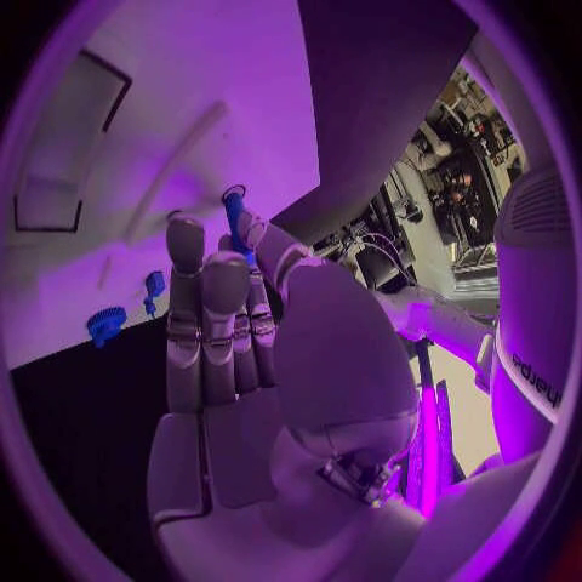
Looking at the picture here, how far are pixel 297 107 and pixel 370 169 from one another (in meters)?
0.223

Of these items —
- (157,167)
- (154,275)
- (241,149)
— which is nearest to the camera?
(157,167)

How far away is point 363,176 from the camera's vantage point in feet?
0.846

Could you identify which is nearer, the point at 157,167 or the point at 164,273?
the point at 157,167

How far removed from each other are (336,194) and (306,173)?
13.7cm

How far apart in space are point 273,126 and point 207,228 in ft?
0.329

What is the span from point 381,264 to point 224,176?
138.1 centimetres

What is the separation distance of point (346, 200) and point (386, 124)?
20.5cm

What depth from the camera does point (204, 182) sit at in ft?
0.324

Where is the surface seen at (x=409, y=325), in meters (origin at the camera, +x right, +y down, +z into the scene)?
(0.348, 0.083, 0.386)

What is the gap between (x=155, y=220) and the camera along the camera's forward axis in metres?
0.093

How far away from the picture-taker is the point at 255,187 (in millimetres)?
143

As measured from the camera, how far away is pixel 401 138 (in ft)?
0.587

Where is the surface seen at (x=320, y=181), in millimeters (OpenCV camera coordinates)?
(46, -121, 206)

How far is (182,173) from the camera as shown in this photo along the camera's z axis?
81 millimetres

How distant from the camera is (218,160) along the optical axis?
0.092 m

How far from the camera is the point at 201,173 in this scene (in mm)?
92

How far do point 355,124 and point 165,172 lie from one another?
0.172 metres

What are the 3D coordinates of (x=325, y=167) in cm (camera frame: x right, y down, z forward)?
(4.8, -12.3, 18.0)

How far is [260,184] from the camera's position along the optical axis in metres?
0.144

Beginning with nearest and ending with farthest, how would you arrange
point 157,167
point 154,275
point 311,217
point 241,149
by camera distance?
point 157,167, point 241,149, point 154,275, point 311,217

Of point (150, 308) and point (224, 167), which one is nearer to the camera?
point (224, 167)

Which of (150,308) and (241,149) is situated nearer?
(241,149)
